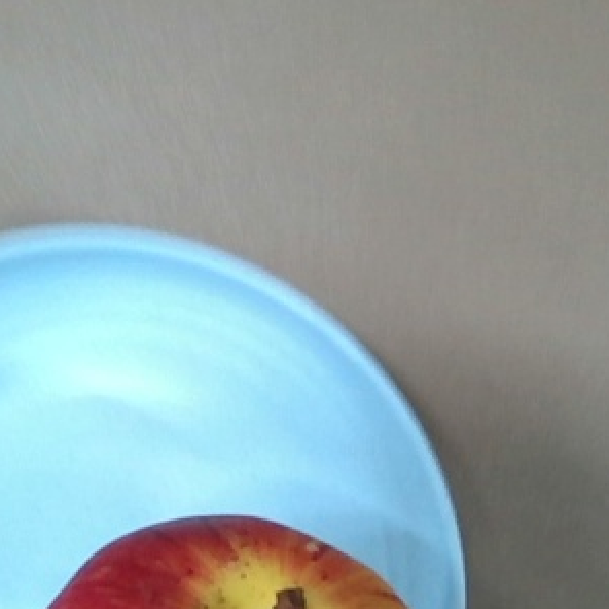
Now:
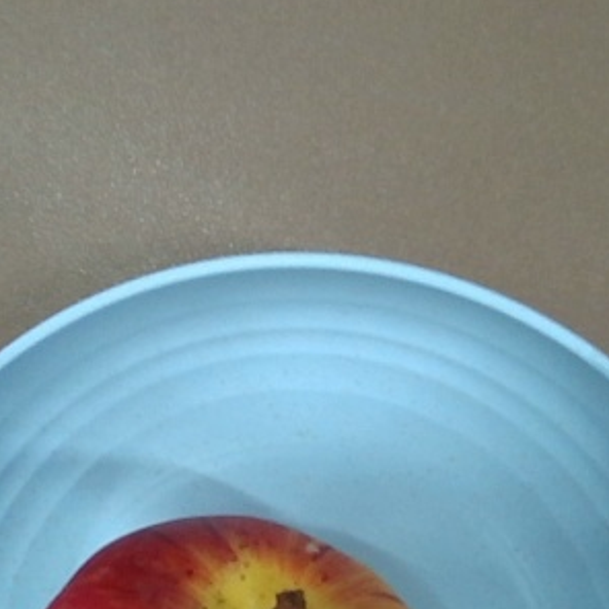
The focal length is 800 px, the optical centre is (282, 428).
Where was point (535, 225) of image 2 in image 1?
[301, 204]
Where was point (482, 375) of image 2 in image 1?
[249, 322]
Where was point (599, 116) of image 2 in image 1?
[351, 118]
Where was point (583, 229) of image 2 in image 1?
[337, 208]
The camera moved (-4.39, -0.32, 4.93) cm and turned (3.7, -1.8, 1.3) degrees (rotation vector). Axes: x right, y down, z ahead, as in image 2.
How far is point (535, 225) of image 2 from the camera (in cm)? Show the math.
In image 1: (301, 204)
Lens distortion: small
Corrected for the turn = (301, 204) rotated by (-3.7, 1.8, -1.3) degrees = (321, 258)
Parallax in x = 321 - 535 = -214 px
Pixels from centre = 321 - 282 = 39 px
Depth = (focal length * move right - pixels from centre * move ahead) / parallax = (800 * (-4.39) - 39 * 4.93) / (-214) = (-3512 - 192.27) / (-214) = -3704.27 / (-214) = 17.3 cm
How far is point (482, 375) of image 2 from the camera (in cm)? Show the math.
In image 1: (249, 322)
Lens distortion: small
Corrected for the turn = (249, 322) rotated by (-3.7, 1.8, -1.3) degrees = (272, 375)
Parallax in x = 272 - 482 = -210 px
Pixels from centre = 272 - 282 = -10 px
Depth = (focal length * move right - pixels from centre * move ahead) / parallax = (800 * (-4.39) - (-10) * 4.93) / (-210) = (-3512 - (-49.3)) / (-210) = -3462.7 / (-210) = 16.5 cm
